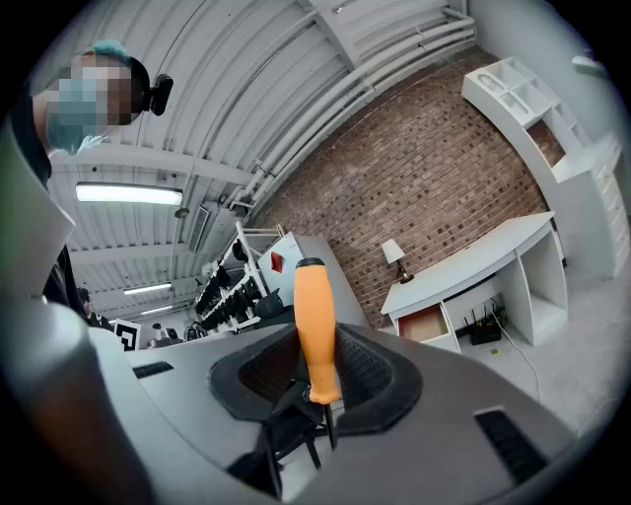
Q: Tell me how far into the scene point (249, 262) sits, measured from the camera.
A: 141.1 centimetres
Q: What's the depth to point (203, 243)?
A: 248.5 centimetres
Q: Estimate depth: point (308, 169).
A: 178.4 centimetres
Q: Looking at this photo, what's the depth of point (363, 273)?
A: 150.3 centimetres
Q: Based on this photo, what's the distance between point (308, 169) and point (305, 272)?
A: 199.6 centimetres
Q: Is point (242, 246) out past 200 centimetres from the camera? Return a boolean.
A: False
